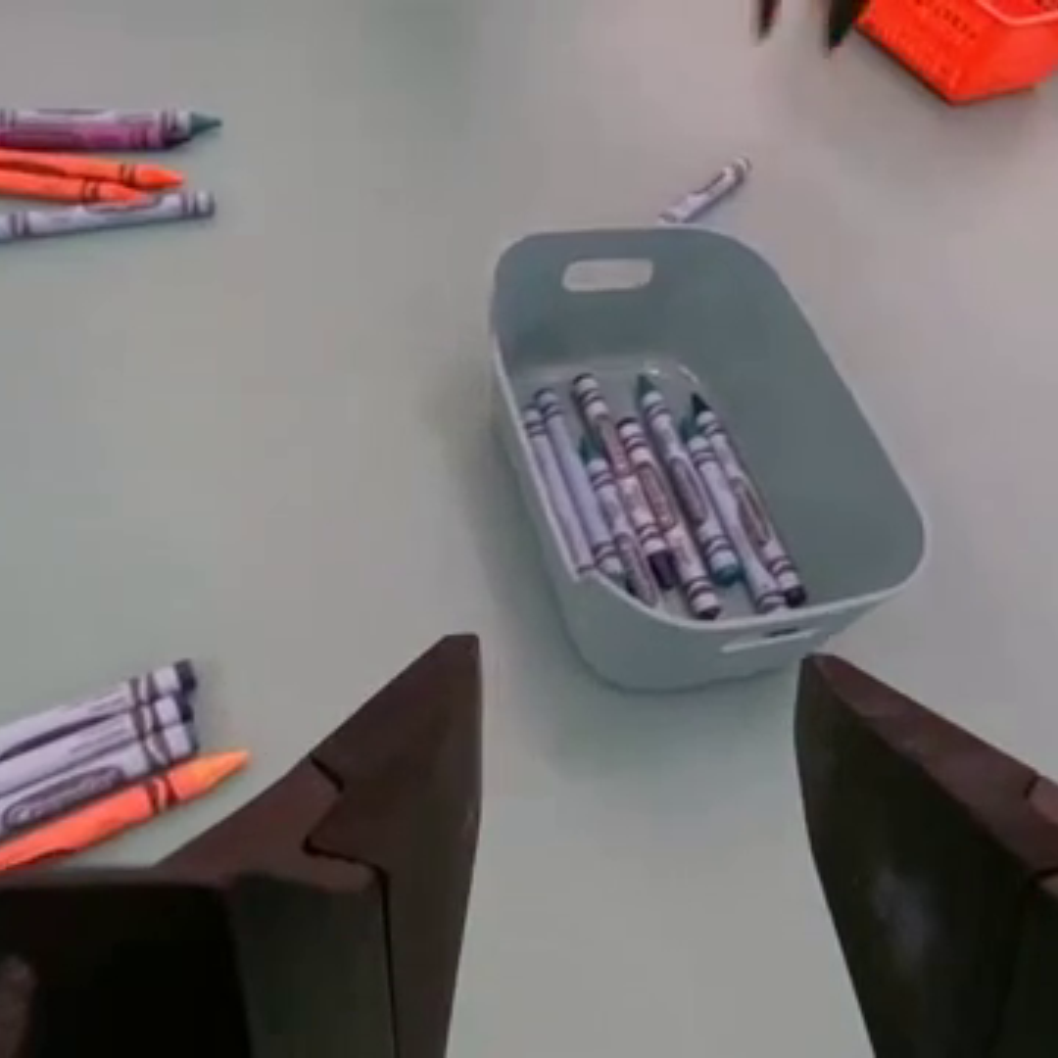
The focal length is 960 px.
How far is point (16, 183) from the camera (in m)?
0.355
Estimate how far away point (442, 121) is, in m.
0.440
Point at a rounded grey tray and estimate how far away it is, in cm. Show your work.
Position in the image: (850, 492)
Opposite edges: (524, 494), (848, 388)
Size in pixels = sqrt((848 - 524)^2 + (494 - 388)^2) = 341 px
Real size: about 10.9 cm
Distance = focal length * real size / size in pixels = 960 * 10.9 / 341 = 30.7 cm
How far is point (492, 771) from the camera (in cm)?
26.5
